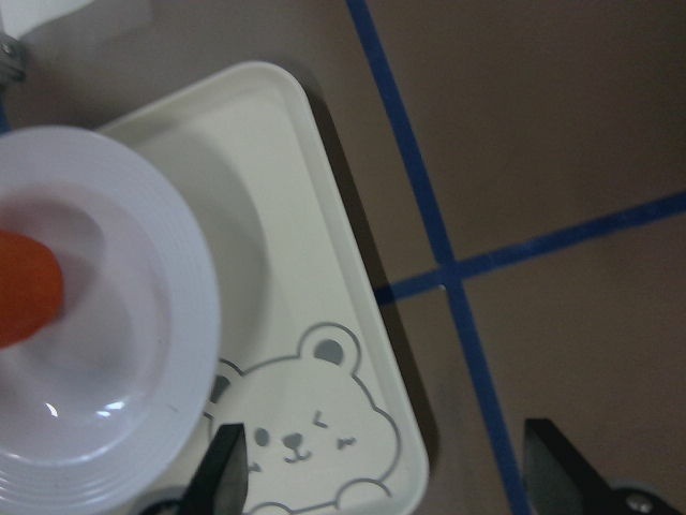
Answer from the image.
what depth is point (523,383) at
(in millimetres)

252 millimetres

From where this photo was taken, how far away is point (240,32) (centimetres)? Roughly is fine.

28 centimetres

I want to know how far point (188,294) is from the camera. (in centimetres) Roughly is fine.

27 centimetres

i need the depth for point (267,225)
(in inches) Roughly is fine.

11 inches

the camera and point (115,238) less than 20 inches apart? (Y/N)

Y

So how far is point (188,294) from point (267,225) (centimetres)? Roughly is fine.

6 centimetres

